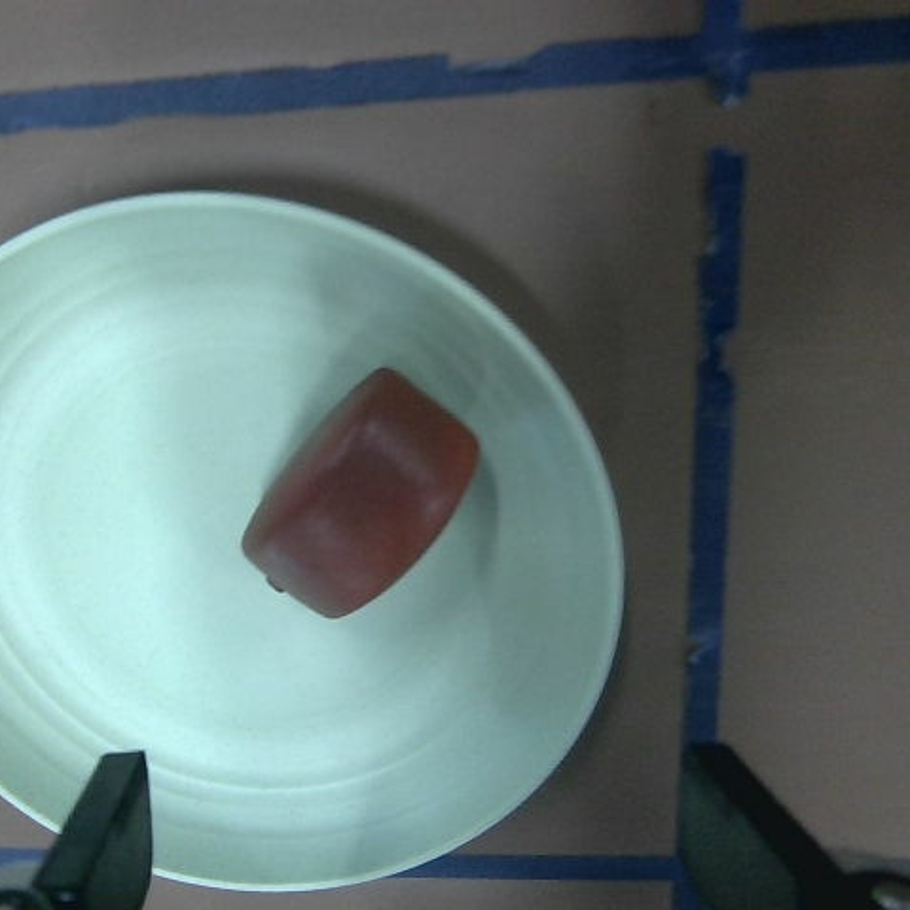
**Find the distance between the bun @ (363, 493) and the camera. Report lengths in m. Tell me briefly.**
Looking through the camera, the bun @ (363, 493) is about 0.186 metres away.

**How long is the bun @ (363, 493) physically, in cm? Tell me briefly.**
Measured end to end, the bun @ (363, 493) is approximately 5.7 centimetres.

